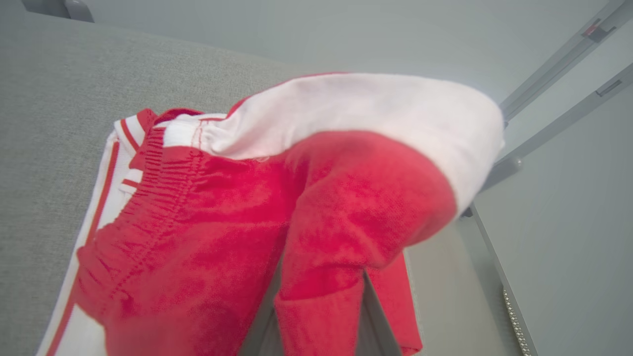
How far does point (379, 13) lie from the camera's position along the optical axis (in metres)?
0.43

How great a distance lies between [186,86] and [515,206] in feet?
2.14

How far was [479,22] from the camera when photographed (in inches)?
16.65

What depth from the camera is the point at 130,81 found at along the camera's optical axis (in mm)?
230

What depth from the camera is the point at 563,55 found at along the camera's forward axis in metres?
0.45

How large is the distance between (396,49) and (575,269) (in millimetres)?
518

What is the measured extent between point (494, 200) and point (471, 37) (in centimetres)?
36.1

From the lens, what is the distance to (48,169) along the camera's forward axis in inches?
6.41

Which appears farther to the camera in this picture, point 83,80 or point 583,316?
point 583,316

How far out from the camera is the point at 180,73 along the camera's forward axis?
23.7cm

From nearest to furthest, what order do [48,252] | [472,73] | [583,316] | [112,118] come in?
[48,252] → [112,118] → [583,316] → [472,73]

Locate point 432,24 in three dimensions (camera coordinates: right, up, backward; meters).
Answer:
(0.211, 0.318, -0.435)

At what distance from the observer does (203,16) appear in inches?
17.60

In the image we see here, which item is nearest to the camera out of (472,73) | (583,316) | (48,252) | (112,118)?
(48,252)

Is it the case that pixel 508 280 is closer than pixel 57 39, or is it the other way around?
pixel 57 39

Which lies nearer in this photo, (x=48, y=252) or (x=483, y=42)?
(x=48, y=252)

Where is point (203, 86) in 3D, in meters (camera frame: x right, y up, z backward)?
(-0.109, 0.108, -0.233)

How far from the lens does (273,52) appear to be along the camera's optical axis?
500mm

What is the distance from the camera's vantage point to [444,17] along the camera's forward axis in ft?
1.39

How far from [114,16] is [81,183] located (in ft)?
1.64

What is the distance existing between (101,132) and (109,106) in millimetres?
33

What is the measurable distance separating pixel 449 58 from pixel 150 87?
525 mm

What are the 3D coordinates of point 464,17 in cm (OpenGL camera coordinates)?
(26.1, 32.2, -41.9)
